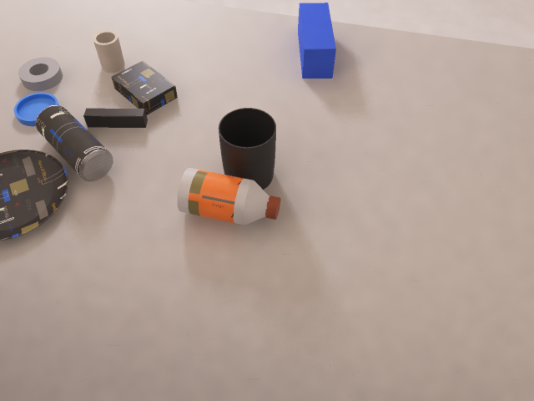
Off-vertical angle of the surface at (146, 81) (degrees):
90
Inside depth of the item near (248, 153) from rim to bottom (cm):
9.0
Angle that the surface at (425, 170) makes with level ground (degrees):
0
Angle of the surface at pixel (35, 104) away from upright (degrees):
89
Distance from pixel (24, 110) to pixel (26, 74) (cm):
7.4
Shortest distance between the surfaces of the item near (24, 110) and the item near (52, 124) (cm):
2.8
